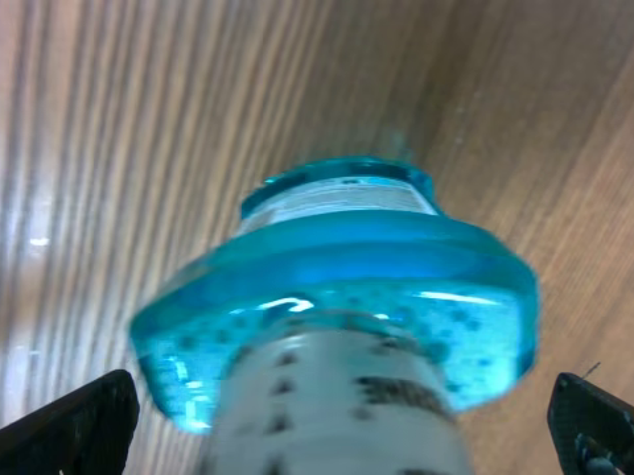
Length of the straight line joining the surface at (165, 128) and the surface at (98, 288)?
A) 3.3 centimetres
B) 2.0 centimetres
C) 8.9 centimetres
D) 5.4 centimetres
C)
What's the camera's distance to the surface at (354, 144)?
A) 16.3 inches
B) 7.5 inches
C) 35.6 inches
B)
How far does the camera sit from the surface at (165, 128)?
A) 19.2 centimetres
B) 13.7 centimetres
A)
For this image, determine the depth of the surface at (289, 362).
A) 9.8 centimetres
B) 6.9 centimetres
B)
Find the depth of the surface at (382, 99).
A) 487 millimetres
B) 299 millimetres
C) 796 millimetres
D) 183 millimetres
D)
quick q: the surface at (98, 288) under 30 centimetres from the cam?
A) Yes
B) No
A)
